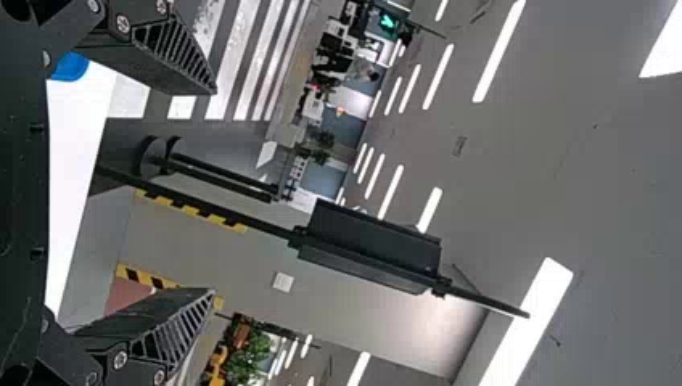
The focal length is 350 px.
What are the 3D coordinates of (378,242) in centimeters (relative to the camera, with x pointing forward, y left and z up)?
(177.1, -18.8, -25.9)

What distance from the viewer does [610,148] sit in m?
2.031

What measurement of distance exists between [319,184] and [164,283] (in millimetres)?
8032

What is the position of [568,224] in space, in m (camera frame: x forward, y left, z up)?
(2.143, -1.406, -0.207)

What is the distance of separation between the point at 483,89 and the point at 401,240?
3.059 metres

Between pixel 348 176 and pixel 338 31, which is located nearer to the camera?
pixel 338 31

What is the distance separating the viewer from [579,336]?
180.6cm

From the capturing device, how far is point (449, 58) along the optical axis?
232.42 inches

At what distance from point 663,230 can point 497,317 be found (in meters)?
1.202

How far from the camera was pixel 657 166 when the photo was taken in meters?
1.724

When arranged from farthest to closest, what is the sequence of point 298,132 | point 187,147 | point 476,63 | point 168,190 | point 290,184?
point 290,184 → point 298,132 → point 476,63 → point 187,147 → point 168,190

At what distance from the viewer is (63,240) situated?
1.806 ft

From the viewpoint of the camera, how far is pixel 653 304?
151.9 cm

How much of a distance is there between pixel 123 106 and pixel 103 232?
785 millimetres

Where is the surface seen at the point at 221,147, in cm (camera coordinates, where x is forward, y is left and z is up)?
(388.7, 134.9, 49.2)

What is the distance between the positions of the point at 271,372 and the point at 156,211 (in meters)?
8.490

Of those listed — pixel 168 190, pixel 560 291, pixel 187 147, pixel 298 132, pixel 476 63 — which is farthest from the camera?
pixel 298 132

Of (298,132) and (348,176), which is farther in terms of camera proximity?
(348,176)

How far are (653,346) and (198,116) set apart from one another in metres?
3.183

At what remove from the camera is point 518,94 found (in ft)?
10.720

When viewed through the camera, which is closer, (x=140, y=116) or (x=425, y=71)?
(x=140, y=116)

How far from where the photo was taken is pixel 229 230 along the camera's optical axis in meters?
2.378

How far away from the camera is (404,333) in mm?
2578
